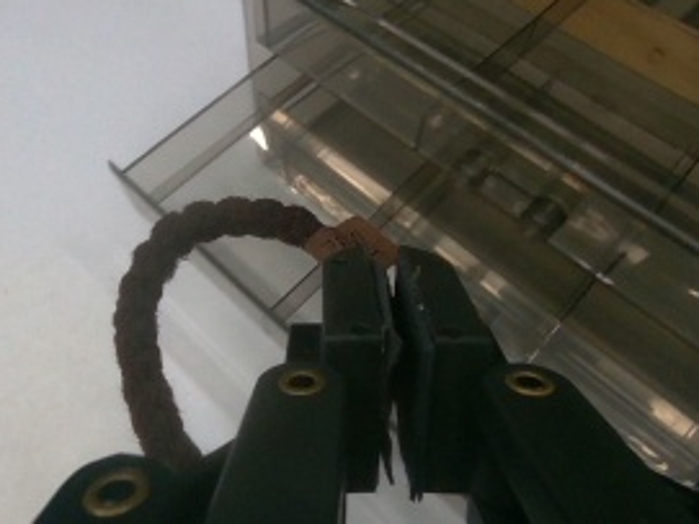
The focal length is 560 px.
(1) Can you tell how far the spot at pixel 501,200 is from the camera? Reply in plain English.
Solution: The camera is 6.6 inches from the spot at pixel 501,200.
(2) Quick one: the spot at pixel 561,398 nearer the lens than the spot at pixel 65,215?
Solution: Yes
(3) I'm trying to tell which is farther from the camera, the spot at pixel 506,194 or the spot at pixel 179,78. Reply in plain English.
Solution: The spot at pixel 179,78 is the farther one.
(4) Say the depth of the spot at pixel 313,372. Reply in plain English.
Solution: Depth: 2.9 inches.
(5) How far back from the lens is the spot at pixel 287,411? Reply in plain English.
Solution: It's 2.6 inches away.
(6) Please give distance of the spot at pixel 179,78 from the spot at pixel 65,215. Reply in plain English.
Solution: I'd say 3.9 inches.
